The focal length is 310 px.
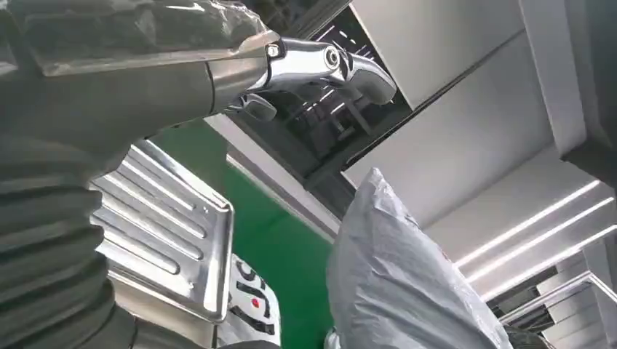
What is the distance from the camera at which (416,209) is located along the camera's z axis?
3.264 metres

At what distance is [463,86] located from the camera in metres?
2.731

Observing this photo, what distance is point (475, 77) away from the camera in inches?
106.15

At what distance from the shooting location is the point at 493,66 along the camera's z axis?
2.665 metres

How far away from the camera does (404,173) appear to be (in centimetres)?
307.4

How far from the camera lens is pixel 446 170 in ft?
10.117

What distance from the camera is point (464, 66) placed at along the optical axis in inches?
104.30

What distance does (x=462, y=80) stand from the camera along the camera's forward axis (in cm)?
270.0
